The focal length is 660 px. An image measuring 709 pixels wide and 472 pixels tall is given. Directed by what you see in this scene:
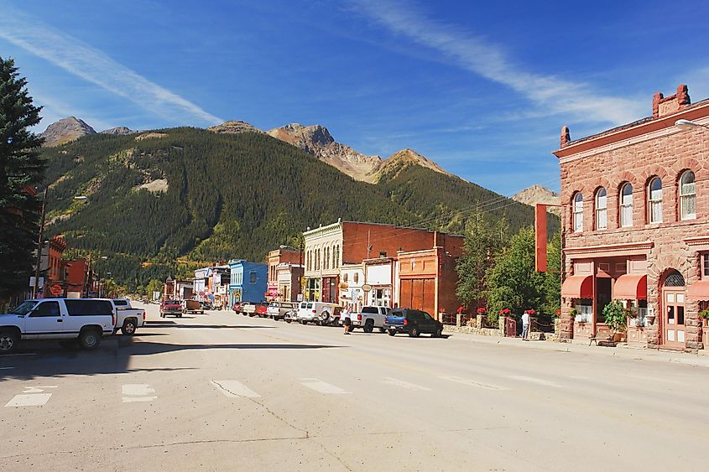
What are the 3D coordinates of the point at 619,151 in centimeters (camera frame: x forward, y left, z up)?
(3331, -1334, 426)

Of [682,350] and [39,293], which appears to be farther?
[39,293]

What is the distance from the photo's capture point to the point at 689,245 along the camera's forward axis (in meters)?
29.4

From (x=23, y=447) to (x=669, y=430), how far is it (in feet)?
30.0

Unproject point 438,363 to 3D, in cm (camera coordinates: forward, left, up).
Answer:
(2136, -271, -411)

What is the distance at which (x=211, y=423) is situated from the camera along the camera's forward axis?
9914 mm

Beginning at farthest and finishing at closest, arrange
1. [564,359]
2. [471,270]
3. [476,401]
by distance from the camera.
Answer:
[471,270] > [564,359] > [476,401]

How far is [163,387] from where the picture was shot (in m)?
13.9

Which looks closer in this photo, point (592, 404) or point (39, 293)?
point (592, 404)

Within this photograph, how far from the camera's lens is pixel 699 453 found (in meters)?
8.48

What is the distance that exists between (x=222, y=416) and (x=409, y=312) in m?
31.1

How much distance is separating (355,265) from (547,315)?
2556 cm

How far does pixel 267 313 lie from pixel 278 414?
6063 cm

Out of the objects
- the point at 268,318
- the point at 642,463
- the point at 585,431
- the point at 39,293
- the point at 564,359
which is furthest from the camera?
the point at 268,318

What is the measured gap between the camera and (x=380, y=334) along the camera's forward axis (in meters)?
44.9

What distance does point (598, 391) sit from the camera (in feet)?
49.7

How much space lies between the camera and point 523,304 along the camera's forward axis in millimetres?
44812

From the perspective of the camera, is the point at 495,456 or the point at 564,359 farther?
the point at 564,359

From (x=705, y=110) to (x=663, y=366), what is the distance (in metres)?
12.3

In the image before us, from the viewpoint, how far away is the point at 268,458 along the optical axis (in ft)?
25.7

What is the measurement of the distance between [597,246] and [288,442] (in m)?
29.0

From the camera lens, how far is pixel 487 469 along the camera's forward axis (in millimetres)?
7418

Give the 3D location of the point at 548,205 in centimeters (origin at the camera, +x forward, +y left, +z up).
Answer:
(3875, -1134, 177)
